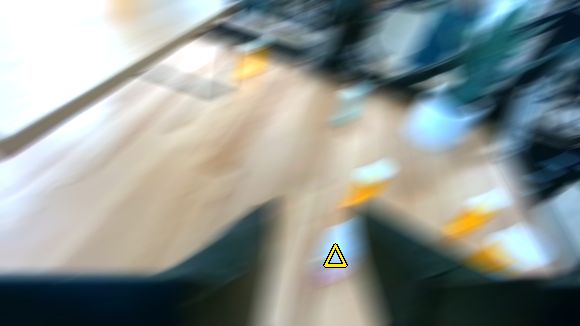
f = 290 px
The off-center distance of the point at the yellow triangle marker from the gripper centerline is 2.9 cm to the right.
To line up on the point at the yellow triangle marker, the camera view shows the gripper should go down.
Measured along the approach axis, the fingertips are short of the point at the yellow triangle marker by 12.4 cm.
